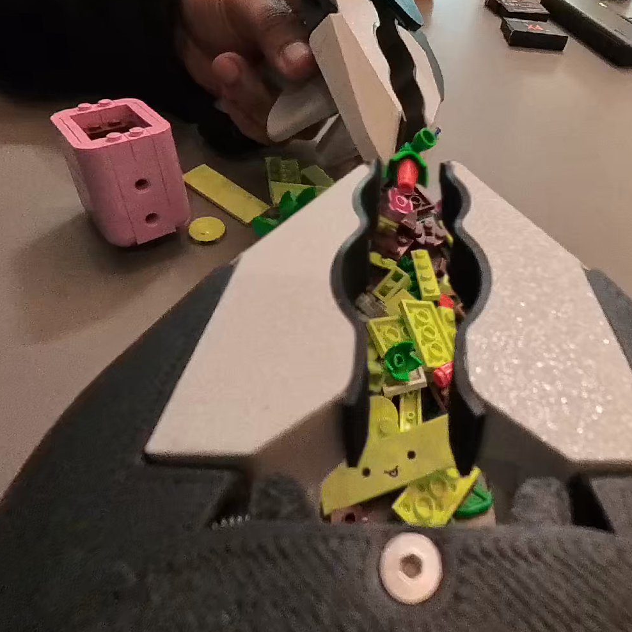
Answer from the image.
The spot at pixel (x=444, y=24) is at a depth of 419 mm.
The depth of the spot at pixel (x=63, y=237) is 248 mm.
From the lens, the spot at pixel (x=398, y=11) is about 211 mm away.
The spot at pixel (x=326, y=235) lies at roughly 102 mm from the camera.
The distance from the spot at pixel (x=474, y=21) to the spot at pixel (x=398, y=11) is 284 mm.
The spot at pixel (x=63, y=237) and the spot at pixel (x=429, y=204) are 173 mm apart.
